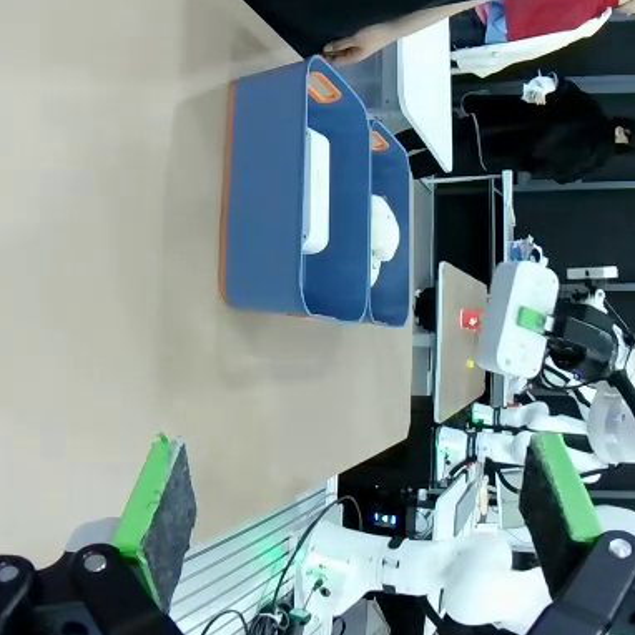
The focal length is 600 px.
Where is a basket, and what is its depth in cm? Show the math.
Location: (266, 210)
Opposite edges: (294, 313), (301, 64)
Apparent span = √((301 − 294)² + (313 − 64)²) = 249 px
True span ≈ 25.2 cm
Depth = focal length × true span ÷ apparent span = 600 × 25.2 ÷ 249 = 60.7 cm
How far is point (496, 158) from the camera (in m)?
3.790
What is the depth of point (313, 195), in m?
0.618
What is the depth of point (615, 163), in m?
4.314
